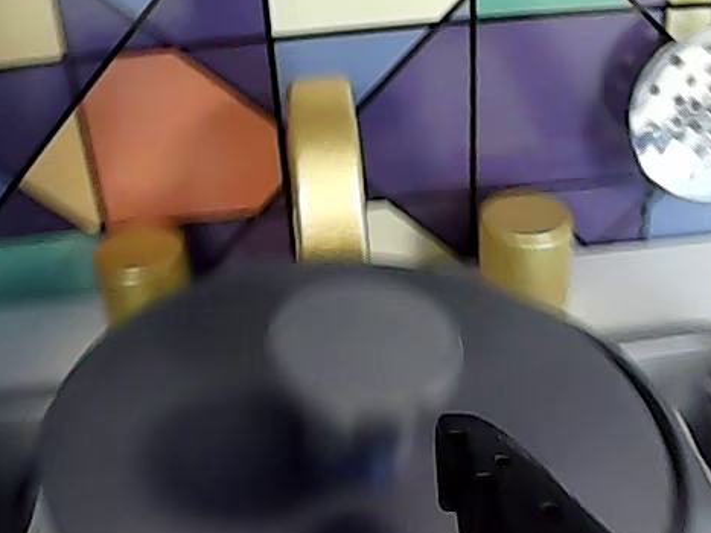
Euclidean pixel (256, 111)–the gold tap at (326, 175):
8.5 cm
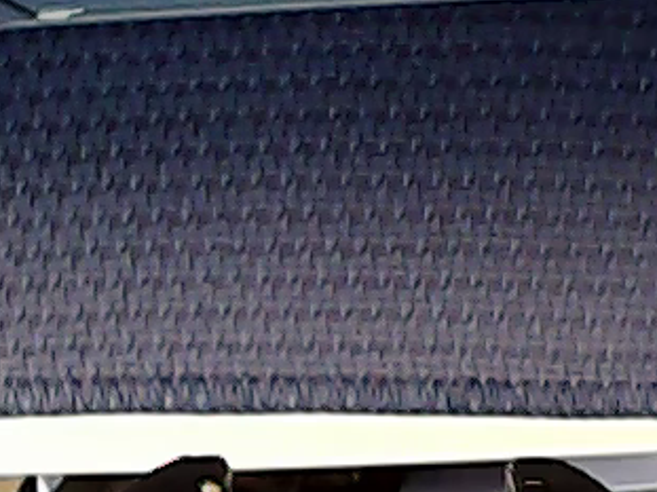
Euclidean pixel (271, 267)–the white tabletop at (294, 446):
4.7 cm
